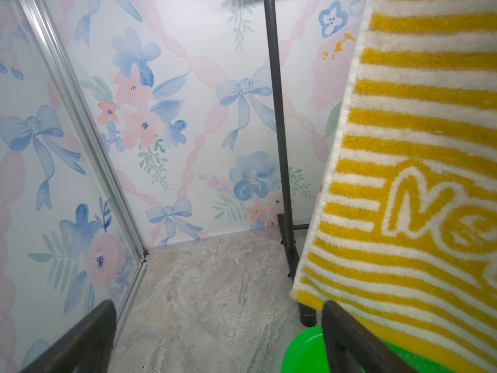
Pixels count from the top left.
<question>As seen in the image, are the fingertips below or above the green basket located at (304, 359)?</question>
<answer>Above.</answer>
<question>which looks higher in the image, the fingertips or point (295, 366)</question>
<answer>The fingertips.</answer>
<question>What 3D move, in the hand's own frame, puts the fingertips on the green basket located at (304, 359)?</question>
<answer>Right by 98 millimetres; down by 194 millimetres; forward by 75 millimetres.</answer>
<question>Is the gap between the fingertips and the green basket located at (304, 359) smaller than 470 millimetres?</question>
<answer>Yes.</answer>
